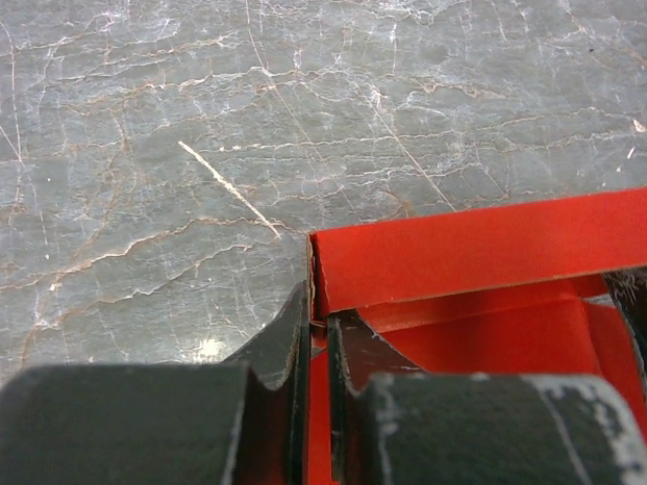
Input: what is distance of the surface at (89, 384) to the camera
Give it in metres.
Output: 0.034 metres.
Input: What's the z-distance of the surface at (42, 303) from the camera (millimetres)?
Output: 178 millimetres.
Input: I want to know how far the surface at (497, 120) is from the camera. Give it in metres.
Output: 0.212 metres.
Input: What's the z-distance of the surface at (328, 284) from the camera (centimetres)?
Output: 10.5 centimetres.
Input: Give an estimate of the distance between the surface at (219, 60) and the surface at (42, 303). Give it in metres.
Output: 0.144 metres.
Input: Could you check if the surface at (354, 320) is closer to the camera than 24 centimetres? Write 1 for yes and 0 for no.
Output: 1
